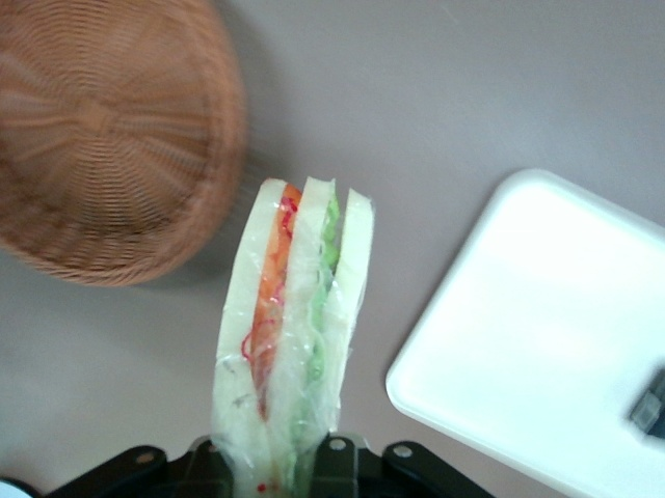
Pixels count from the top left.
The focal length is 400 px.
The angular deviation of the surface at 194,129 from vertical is 82 deg.
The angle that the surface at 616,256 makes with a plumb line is 90 deg.
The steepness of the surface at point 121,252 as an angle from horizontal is 49 deg.
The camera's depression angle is 74 deg.
